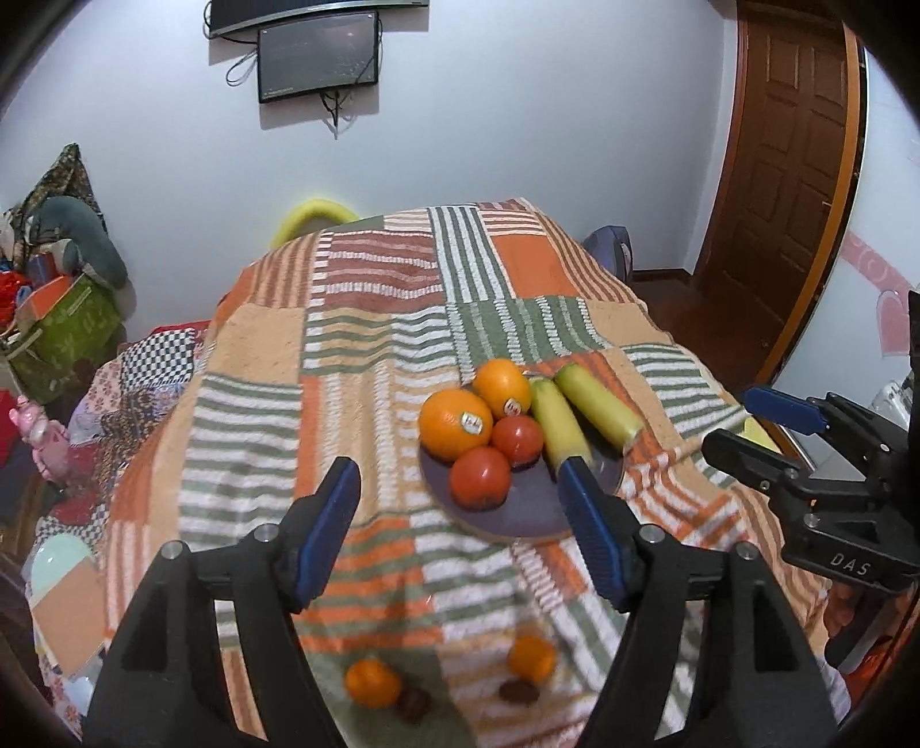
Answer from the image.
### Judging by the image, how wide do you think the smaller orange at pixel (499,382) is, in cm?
6

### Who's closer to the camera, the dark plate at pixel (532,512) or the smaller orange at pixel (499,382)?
dark plate

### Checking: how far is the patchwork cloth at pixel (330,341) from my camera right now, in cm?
42

